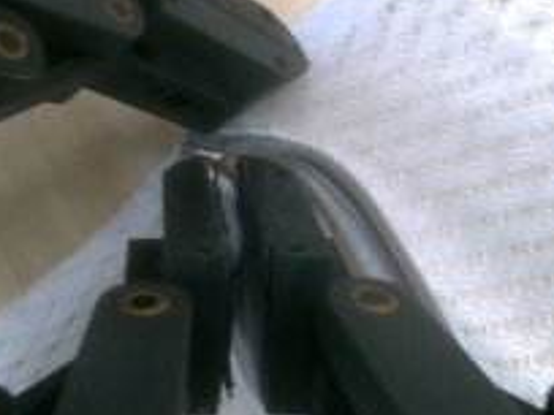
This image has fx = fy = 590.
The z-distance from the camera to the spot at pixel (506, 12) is 0.118 metres.
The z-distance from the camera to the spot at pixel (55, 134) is 0.137 metres.
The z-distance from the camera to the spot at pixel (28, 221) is 0.136 metres.
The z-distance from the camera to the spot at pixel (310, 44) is 0.125 metres.
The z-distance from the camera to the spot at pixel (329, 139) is 0.121 metres.
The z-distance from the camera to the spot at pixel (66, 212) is 0.134 metres.
